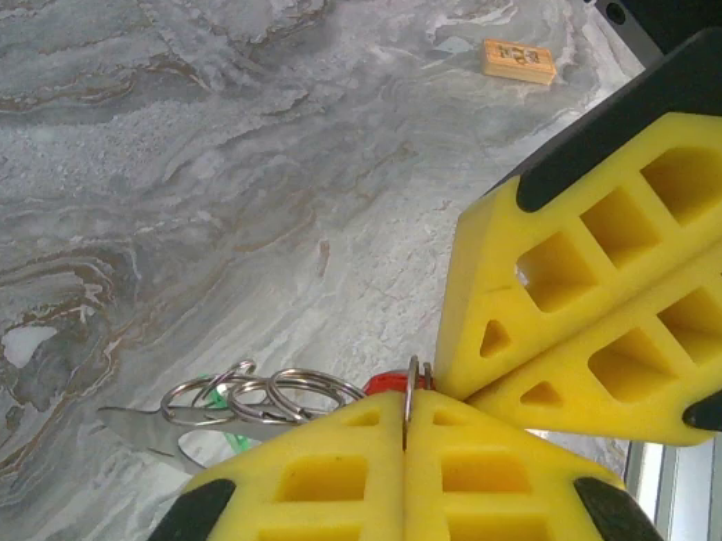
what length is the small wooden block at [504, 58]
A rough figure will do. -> Estimated 6 centimeters.
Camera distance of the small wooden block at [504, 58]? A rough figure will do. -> About 44 centimeters.
